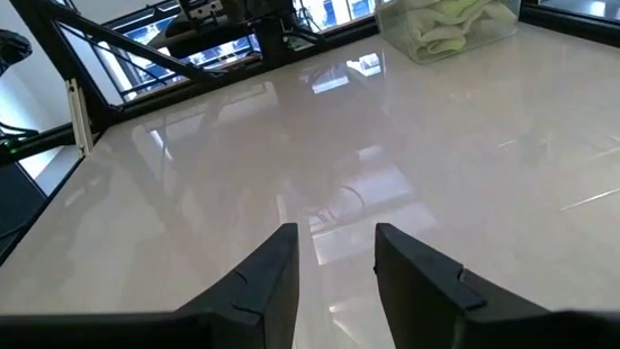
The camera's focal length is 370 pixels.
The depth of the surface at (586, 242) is 23.0 cm.
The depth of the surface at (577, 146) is 30.1 cm.
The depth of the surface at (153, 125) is 65.4 cm.
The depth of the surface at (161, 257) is 33.8 cm.
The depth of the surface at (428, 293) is 6.9 cm.
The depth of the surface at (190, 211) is 38.8 cm.
